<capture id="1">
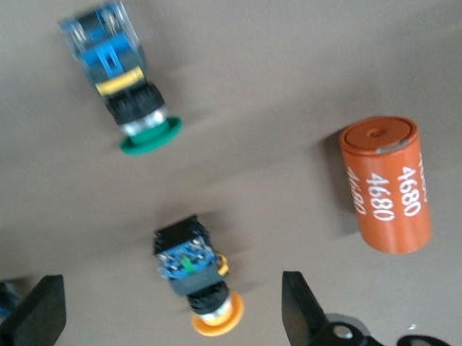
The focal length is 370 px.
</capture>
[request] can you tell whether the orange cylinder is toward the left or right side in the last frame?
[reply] right
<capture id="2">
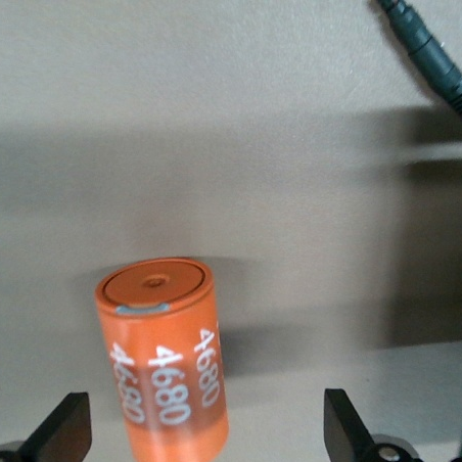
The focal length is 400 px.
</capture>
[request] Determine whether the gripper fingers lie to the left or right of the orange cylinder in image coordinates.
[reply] right
